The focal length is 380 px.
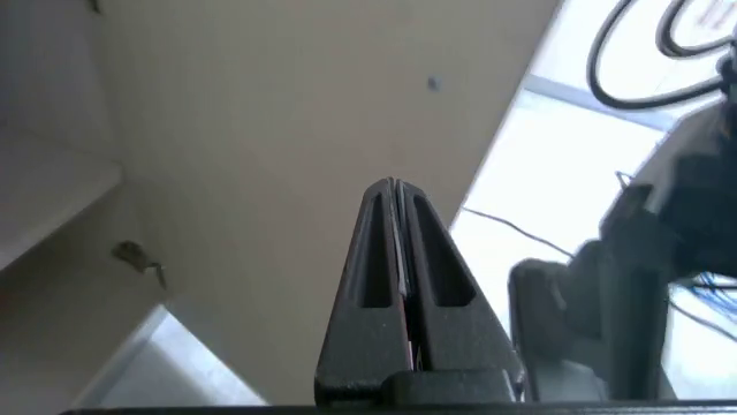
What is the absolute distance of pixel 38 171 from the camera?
1.465 feet

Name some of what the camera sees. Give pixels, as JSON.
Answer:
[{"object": "beige door panel", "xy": [288, 104]}]

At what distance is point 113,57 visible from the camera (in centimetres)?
37.9

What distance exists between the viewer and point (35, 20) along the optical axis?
15.07 inches

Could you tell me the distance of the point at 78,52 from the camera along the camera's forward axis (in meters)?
0.390

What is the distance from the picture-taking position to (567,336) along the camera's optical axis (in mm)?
338

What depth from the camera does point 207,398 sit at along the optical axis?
0.643m

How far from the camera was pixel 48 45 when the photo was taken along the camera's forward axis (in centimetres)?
39.7

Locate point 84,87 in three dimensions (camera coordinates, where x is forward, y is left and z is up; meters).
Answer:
(0.417, 0.323, 0.142)

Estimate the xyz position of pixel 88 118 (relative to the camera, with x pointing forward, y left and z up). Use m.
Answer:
(0.445, 0.340, 0.114)

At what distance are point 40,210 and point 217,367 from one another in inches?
16.01

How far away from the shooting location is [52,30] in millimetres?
384
